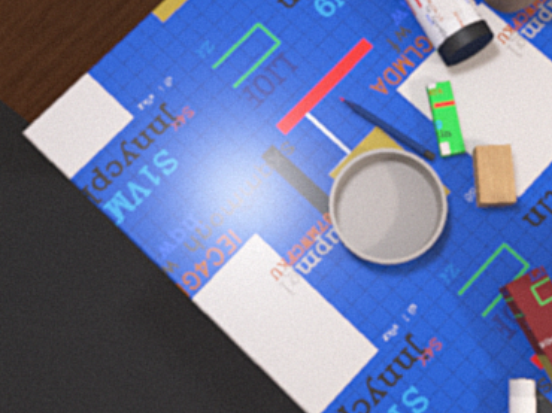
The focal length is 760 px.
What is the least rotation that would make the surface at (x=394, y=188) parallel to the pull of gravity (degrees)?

90

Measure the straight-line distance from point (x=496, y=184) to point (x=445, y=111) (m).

0.08

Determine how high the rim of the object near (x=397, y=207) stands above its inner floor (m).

0.02

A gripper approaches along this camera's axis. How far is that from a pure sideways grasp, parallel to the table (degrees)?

78

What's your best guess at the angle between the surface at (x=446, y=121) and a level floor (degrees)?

0

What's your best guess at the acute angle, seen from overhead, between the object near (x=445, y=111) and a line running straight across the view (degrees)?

81

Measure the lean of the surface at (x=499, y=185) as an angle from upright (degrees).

90

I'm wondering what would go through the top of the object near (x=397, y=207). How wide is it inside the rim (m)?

0.10

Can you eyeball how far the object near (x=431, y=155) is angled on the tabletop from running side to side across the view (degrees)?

35

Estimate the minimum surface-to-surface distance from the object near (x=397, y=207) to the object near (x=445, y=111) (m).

0.02

